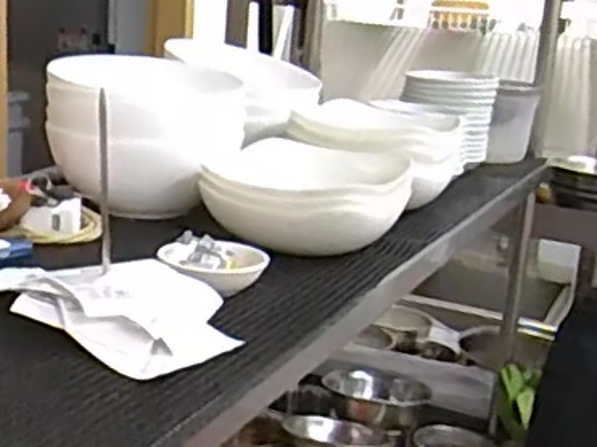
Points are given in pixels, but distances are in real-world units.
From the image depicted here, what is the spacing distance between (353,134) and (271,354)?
1.288ft

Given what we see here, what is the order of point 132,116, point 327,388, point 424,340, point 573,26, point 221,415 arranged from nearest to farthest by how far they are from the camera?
point 221,415
point 132,116
point 327,388
point 424,340
point 573,26

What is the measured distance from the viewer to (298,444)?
129.3cm

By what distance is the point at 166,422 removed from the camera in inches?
16.50

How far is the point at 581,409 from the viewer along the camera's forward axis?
1.557 ft

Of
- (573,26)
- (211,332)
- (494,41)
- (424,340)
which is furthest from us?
(494,41)

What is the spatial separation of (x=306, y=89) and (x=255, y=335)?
19.06 inches

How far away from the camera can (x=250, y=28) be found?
1500 mm

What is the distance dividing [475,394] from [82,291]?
97.3 centimetres

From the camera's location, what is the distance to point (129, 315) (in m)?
0.488

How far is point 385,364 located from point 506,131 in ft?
1.510

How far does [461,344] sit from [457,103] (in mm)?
617

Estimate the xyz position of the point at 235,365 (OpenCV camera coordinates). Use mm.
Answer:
(-34, 77, 492)

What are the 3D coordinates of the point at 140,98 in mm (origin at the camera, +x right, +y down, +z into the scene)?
(-136, -107, 779)

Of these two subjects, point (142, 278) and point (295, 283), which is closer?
point (142, 278)

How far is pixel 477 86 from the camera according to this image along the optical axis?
1108mm

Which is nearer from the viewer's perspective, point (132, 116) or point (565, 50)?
point (132, 116)

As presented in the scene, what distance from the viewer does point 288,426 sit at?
1304 mm

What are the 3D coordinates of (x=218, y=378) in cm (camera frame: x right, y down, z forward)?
(-4.2, 8.1, 47.1)

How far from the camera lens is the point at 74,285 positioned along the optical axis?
1.660 feet

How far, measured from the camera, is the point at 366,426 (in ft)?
4.397

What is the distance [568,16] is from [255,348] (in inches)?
75.48

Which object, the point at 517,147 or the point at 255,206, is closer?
the point at 255,206
